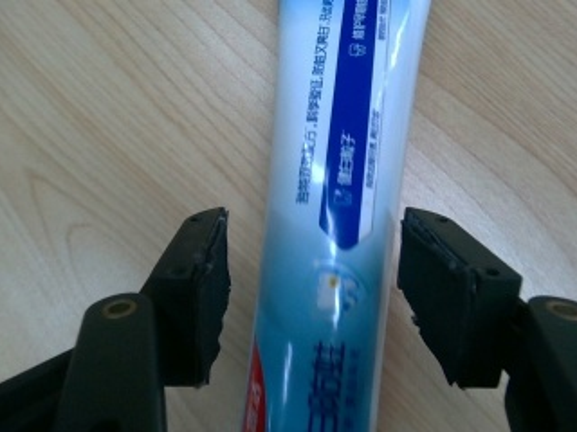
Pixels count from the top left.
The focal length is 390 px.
the tube seen at x=332, y=224 camera distance - 10.6 centimetres
the tube seen at x=332, y=224 to point x=368, y=243 dist - 1.1 centimetres
point x=155, y=287 depth value - 6.9 centimetres
point x=83, y=229 ↔ point x=8, y=193 distance - 3.8 centimetres
distance from camera to point x=368, y=243 - 10.0 centimetres
d(point x=491, y=373, point x=155, y=287) - 6.4 centimetres
farther from viewpoint point x=491, y=373 vs point x=384, y=90 - point x=384, y=90
line length point x=384, y=90 to point x=33, y=83 - 14.4 centimetres
